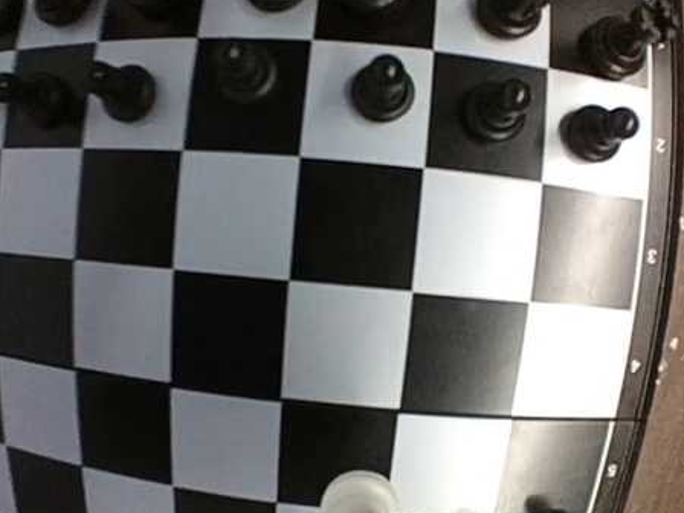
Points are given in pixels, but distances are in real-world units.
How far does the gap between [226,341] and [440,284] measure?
58 millimetres

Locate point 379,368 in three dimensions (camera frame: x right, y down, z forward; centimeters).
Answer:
(1.0, 2.9, 13.1)

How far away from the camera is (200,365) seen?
0.134 meters

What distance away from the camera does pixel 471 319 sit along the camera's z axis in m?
0.130

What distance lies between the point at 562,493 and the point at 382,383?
2.60 inches

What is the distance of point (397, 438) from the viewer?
132 millimetres

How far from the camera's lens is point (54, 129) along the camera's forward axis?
132mm

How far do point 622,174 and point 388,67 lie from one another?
7.2cm

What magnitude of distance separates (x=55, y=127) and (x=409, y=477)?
14.2 cm

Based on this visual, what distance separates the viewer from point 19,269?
13.5 cm

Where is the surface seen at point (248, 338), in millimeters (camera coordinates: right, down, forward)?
(-25, 21, 132)

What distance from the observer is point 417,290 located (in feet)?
0.425

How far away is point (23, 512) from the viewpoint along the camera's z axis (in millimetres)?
141

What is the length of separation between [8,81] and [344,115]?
0.089 metres

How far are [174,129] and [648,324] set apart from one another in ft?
0.465

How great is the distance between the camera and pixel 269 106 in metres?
0.128

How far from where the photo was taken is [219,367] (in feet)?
0.437

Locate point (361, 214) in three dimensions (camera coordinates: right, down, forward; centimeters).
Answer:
(0.5, -1.1, 12.9)
